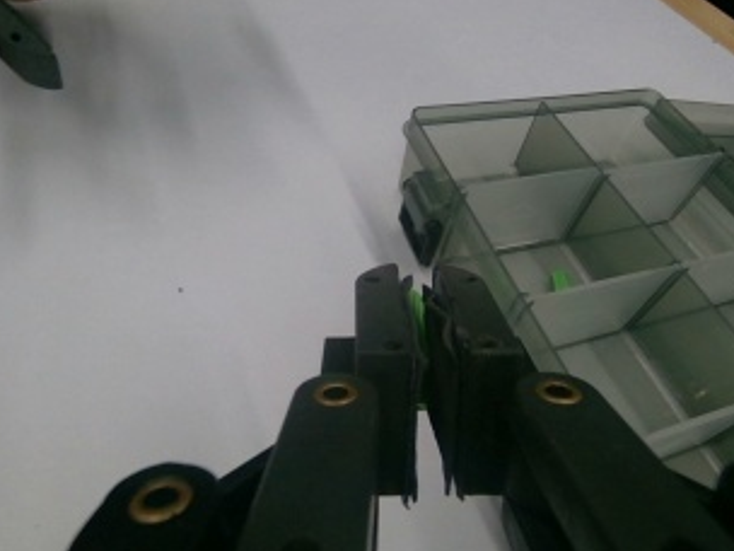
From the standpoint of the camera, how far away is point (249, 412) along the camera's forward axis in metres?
0.171

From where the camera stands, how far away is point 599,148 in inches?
10.50

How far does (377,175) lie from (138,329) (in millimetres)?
127

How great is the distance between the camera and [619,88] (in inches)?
13.01

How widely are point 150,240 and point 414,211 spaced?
0.105 metres

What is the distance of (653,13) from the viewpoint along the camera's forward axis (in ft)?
1.332

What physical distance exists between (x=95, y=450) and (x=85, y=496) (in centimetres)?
1.3

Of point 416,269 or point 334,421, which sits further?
point 416,269

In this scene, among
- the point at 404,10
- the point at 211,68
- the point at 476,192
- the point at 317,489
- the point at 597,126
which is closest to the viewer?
the point at 317,489

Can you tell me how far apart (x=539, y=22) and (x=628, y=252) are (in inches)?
9.63

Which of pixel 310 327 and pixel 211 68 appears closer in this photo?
pixel 310 327

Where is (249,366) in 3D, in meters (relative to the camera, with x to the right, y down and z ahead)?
(-0.040, 0.031, 0.181)

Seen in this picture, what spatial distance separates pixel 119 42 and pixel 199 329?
19.8cm

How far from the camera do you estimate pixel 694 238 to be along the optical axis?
246mm

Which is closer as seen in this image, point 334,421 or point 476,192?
point 334,421

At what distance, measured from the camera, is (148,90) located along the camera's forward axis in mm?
269

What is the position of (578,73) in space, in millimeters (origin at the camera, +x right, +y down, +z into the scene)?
(136, -130, 335)

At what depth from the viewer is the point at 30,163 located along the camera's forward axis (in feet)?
0.747

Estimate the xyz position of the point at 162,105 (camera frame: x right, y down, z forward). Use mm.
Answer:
(-102, -85, 263)

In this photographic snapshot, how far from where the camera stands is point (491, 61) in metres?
0.329

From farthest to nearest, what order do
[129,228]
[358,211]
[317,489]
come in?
[358,211], [129,228], [317,489]

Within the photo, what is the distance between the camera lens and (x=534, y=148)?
24.0cm

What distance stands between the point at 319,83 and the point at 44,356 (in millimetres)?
195
